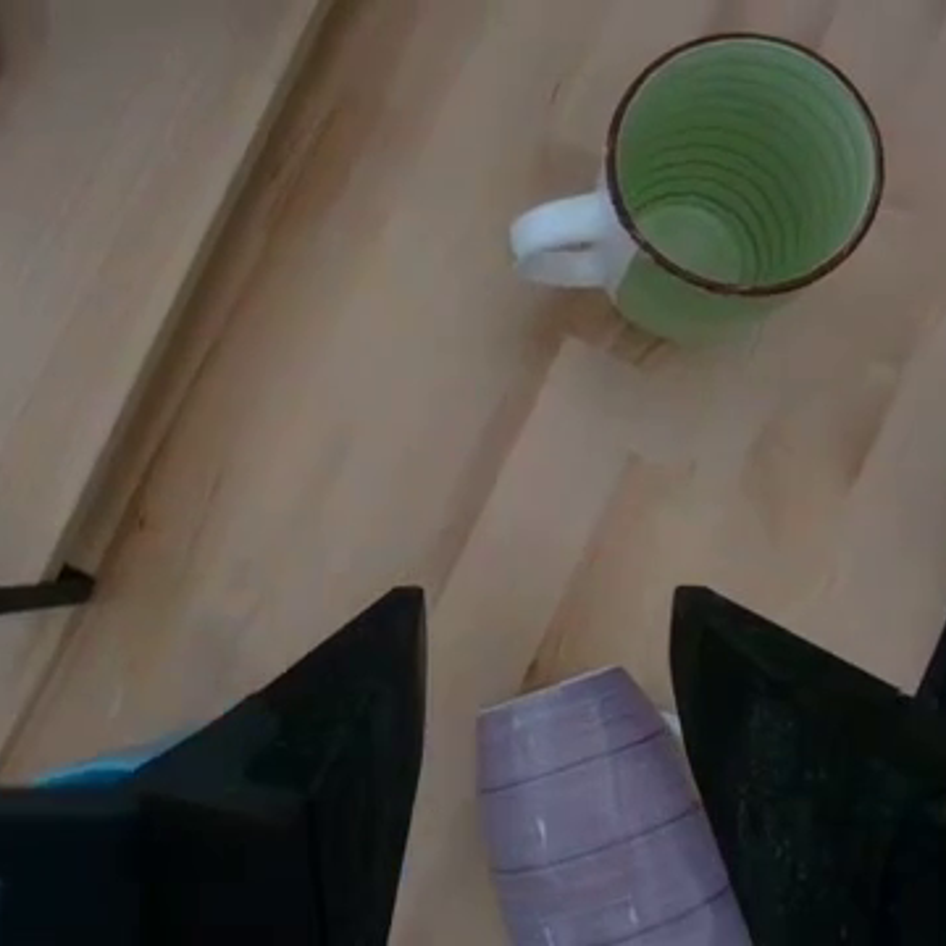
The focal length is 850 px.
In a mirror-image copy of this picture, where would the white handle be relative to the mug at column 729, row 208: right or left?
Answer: right
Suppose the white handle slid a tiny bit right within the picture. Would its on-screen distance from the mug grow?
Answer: no
